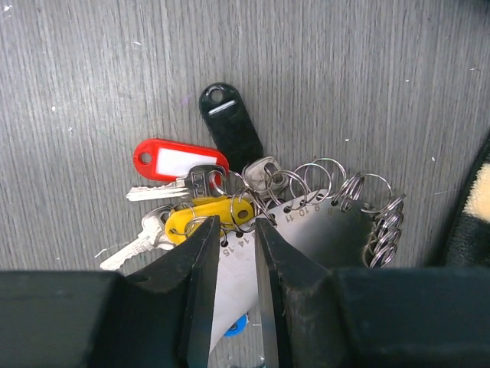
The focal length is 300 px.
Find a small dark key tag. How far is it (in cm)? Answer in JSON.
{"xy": [222, 106], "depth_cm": 15.3}
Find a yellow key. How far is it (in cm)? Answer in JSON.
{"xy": [176, 224], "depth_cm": 16.0}
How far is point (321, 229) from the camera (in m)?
0.174
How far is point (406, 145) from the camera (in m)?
0.175
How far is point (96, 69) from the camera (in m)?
0.143
